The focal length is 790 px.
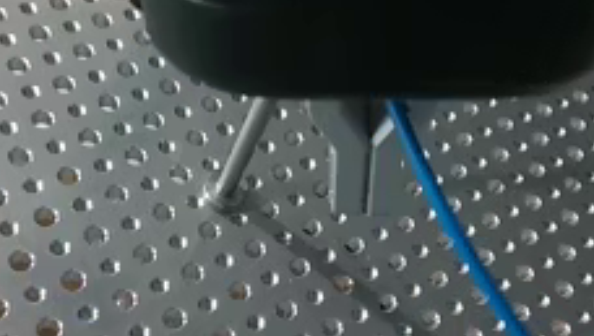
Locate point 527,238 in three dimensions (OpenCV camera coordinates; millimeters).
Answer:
(109, 33, 375)

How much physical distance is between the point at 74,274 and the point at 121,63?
0.101 meters

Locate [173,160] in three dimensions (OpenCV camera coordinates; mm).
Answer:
(-52, -3, 335)

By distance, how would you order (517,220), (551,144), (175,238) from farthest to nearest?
(551,144) > (517,220) > (175,238)

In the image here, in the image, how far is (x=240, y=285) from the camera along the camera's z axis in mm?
319

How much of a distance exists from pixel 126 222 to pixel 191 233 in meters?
0.026

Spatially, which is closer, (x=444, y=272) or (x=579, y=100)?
(x=444, y=272)

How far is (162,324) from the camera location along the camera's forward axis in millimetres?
300

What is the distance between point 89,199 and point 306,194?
9.2 cm

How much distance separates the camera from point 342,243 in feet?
1.115

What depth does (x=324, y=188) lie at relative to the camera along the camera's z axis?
353mm

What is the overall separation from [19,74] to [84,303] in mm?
105

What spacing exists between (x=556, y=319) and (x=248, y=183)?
0.490 ft

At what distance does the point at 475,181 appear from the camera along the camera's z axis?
0.378 metres

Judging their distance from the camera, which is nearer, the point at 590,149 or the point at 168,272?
the point at 168,272

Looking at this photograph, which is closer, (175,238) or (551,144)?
(175,238)

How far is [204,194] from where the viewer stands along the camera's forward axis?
0.332 m

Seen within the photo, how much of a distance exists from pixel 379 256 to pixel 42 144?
0.484 ft

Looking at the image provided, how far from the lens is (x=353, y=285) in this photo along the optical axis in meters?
0.332

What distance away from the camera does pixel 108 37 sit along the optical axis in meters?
0.356

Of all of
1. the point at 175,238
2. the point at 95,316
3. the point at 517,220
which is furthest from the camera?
the point at 517,220

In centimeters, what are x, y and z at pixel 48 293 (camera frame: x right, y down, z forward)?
(-9.1, 4.6, 29.3)

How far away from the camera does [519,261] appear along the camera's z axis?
36.2 centimetres
